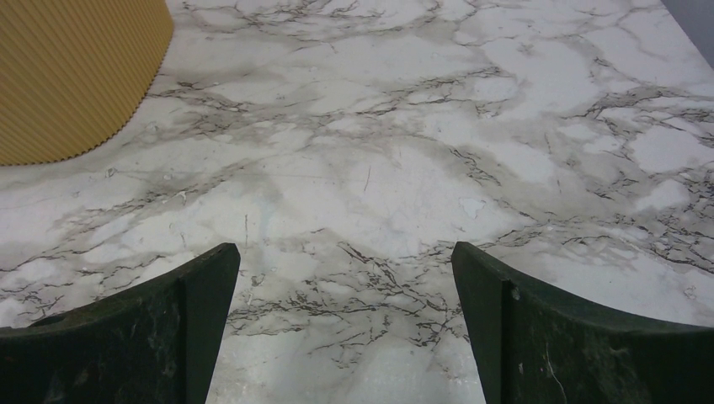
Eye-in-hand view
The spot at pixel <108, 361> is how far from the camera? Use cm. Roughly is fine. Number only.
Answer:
7
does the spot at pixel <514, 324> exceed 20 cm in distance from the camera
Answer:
nope
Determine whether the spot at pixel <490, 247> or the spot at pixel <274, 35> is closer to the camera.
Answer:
spot at pixel <490, 247>
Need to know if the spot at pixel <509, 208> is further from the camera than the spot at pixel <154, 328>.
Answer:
yep
